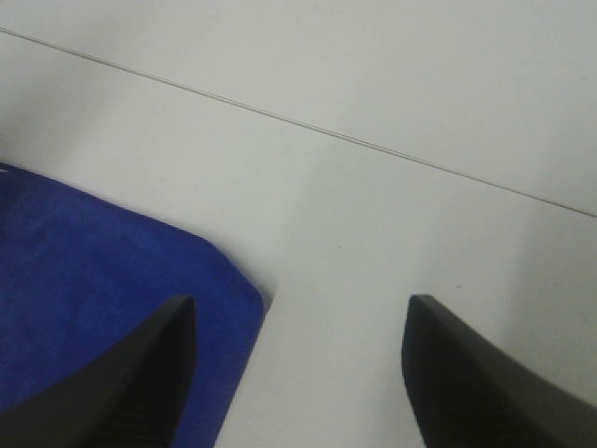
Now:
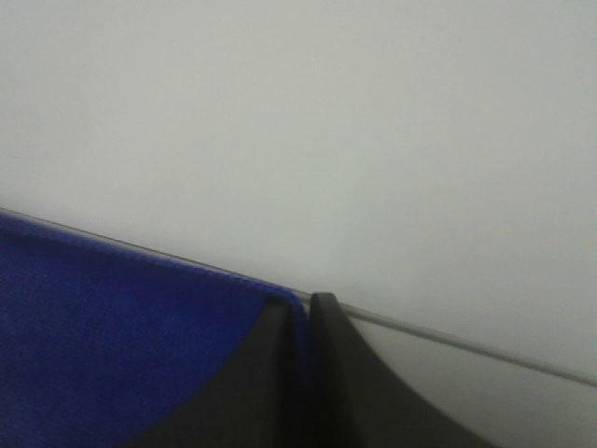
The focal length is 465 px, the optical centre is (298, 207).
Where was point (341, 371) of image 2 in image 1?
on the gripper
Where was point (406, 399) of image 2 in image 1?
on the gripper
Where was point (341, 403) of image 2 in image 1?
on the gripper
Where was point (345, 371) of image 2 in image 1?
on the gripper
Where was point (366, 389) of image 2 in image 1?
on the gripper
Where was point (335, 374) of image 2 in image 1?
on the gripper
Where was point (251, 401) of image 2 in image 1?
on the gripper
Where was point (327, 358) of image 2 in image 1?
on the gripper
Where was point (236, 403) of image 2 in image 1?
on the gripper
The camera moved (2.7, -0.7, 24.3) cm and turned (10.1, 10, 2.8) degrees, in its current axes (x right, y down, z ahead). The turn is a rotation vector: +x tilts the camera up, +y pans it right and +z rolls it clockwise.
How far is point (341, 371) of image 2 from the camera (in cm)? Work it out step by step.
Same point in image 1: it moves with the camera, so can't triangulate
Estimated depth ≈ 8.1 cm
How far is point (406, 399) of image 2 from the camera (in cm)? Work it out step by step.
Same point in image 1: it moves with the camera, so can't triangulate
Estimated depth ≈ 7.3 cm
